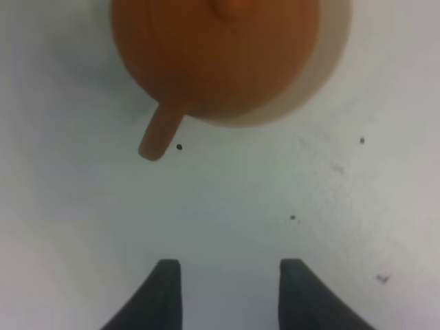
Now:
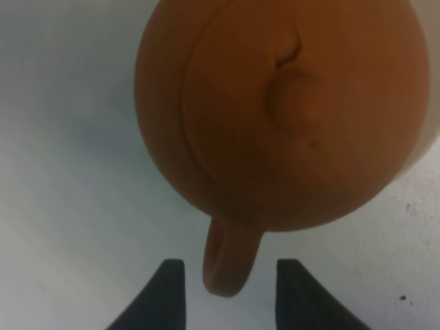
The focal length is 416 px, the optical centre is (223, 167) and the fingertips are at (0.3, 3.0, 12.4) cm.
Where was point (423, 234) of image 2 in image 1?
[312, 165]
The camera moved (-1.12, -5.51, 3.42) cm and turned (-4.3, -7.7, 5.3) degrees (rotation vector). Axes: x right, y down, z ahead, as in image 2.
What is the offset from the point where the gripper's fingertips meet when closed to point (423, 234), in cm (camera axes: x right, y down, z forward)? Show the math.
In image 1: (312, 165)
Lens distortion: small
Corrected for the turn = (312, 165) rotated by (4.3, 7.7, -5.3) degrees = (371, 122)
Parallax in y = 122 - 234 = -112 px
Pixels from centre = 122 - 167 = -45 px
Depth = (focal length * move down - pixels from centre * move ahead) / parallax = (416 * (-5.51) - (-45) * 3.42) / (-112) = (-2292.16 - (-153.9)) / (-112) = -2138.26 / (-112) = 19.1 cm
Right of the camera: about 9.0 cm
Down from the camera: about 3.0 cm
From the fingertips = (right, down, depth) - fingertips = (9.0, 3.0, 19.1) - (0.3, 3.0, 12.4) = (8.7, 0.0, 6.7) cm
Between the fingers? no
